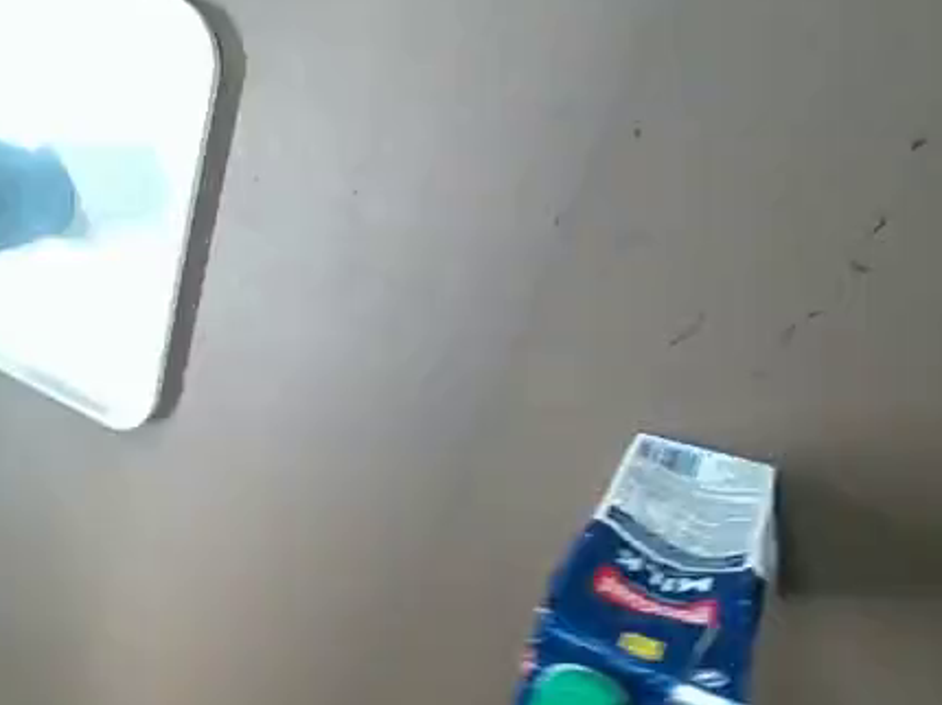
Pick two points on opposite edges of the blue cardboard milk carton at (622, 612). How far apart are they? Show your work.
Actual span ≈ 7.1 cm
Endpoints: (553, 580), (748, 671)
Apparent span = √((748 − 553)² + (671 − 580)²) = 215 px
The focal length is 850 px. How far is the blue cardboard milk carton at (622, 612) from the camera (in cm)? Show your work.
Depth = focal length × actual span ÷ apparent span = 850 × 7.1 ÷ 215 = 28.1 cm
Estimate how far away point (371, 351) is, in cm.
48.9
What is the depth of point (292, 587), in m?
0.558
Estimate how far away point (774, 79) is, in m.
0.379
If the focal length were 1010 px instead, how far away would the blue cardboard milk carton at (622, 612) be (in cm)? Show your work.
Depth = focal length × actual span ÷ apparent span = 1010 × 7.1 ÷ 215 = 33.4 cm
